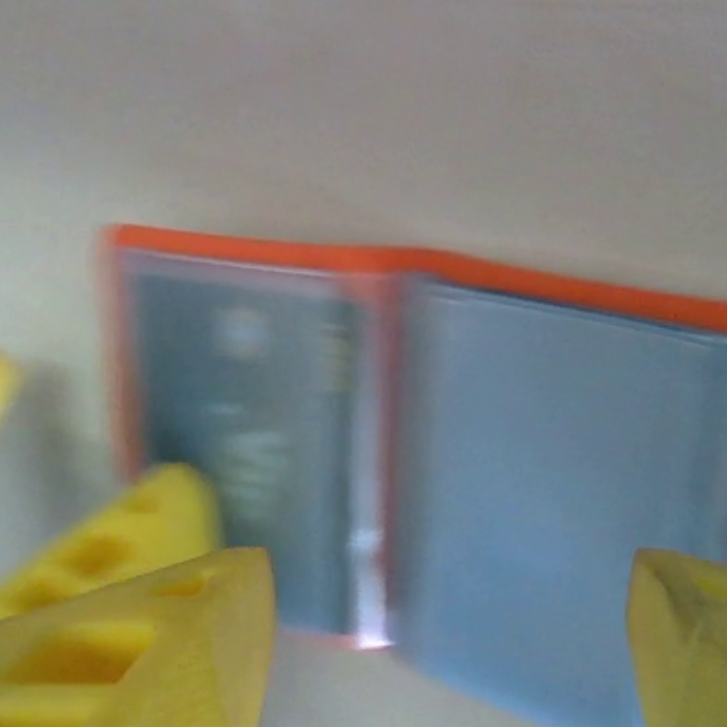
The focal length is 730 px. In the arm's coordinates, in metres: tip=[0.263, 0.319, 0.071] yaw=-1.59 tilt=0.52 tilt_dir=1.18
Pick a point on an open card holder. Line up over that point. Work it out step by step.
Open card holder: at (555, 452)
Where the gripper would land: (574, 440)
Gap right in the picture ~ -0.003 m
Gap up in the picture ~ -0.003 m
Picture right, in the arm's axes = (cos(yaw), sin(yaw)) = (cos(-1.59), sin(-1.59)) = (-0.019, -1.000)
Picture up, in the arm's axes = (-sin(yaw), cos(yaw)) = (1.000, -0.019)
Move = gap right * picture right + gap up * picture up = -0.003 * (-0.019, -1.000) + (-0.003) * (1.000, -0.019) = (-0.003, 0.003) m
Goal = tip + move = (0.263, 0.319) + (-0.003, 0.003) = (0.260, 0.322) m
Length of the move = sqrt((-0.003)**2 + 0.003**2) = 0.004 m
Lined up already (within 0.02 m)? 0.004 < 0.02, so yes
